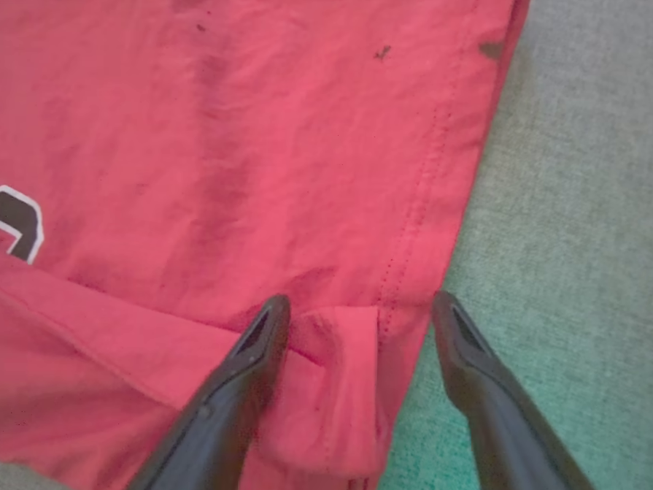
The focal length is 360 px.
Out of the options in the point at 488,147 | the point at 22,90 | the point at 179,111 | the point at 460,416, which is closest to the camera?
the point at 460,416

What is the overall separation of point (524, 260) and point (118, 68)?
174mm

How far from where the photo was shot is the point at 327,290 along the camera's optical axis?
0.112 m

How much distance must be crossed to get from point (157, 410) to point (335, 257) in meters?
0.071

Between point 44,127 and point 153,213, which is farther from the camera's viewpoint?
point 44,127

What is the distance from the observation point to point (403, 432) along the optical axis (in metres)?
0.101

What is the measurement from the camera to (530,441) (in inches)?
2.33

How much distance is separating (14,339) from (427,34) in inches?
6.71

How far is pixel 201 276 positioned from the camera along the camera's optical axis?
0.120 meters

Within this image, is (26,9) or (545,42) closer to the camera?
(545,42)

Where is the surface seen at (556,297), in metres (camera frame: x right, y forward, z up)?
(0.070, 0.103, -0.016)

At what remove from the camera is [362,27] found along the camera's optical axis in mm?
140

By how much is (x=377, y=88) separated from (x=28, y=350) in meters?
0.144

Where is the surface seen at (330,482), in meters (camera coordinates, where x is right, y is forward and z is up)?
(0.001, 0.094, -0.066)

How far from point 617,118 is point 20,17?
26.6 cm

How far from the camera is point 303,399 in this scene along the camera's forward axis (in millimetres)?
97

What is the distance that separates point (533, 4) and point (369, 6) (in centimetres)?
6.3

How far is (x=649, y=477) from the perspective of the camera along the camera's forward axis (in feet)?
0.280

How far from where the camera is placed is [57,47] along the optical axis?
17.3 cm

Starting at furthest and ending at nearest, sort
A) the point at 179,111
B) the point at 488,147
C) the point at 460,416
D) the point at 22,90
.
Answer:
the point at 22,90
the point at 179,111
the point at 488,147
the point at 460,416

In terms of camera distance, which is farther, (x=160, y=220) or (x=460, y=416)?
(x=160, y=220)

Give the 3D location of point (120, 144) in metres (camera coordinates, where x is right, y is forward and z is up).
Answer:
(-0.078, 0.145, 0.038)

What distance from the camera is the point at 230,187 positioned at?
0.128m
